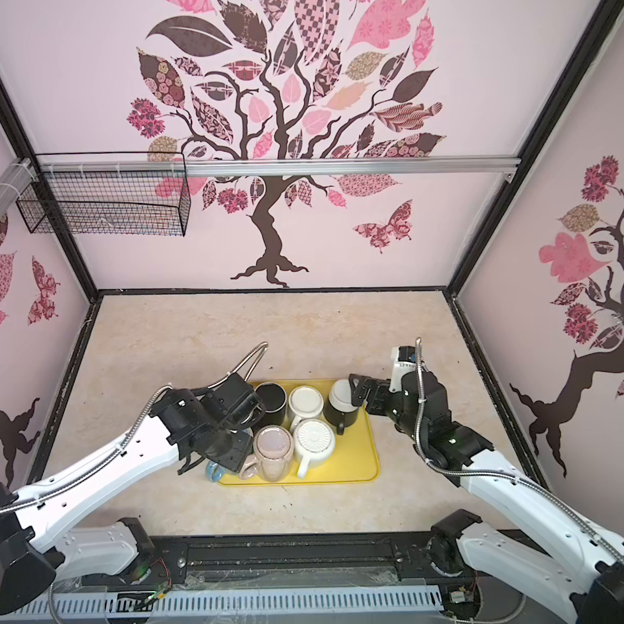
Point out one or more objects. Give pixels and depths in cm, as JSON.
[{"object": "white slotted cable duct", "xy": [221, 601], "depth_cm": 71.6}, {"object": "black wire basket", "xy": [67, 192], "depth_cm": 96.6}]
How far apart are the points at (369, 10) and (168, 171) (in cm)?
52.7
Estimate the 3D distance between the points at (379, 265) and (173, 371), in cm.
72.4
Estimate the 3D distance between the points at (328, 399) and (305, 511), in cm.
25.0
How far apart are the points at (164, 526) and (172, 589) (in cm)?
11.7
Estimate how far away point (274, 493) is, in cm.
84.7
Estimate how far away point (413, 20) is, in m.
0.738
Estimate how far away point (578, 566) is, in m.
0.434
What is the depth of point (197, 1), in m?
0.710
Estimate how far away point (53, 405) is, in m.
1.027
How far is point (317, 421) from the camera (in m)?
0.856
